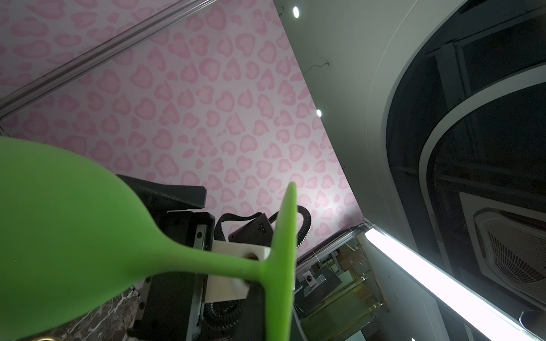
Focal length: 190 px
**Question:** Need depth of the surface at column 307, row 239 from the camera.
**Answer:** 87 centimeters.

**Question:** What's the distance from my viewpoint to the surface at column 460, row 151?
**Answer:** 173 centimeters.

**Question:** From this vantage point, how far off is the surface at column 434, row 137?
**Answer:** 161 centimeters.

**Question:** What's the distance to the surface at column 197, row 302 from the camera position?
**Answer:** 17 centimeters.

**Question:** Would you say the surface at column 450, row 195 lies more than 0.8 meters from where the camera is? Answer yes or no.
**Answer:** Yes.

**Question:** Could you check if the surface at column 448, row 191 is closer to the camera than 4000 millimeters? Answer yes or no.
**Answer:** Yes.

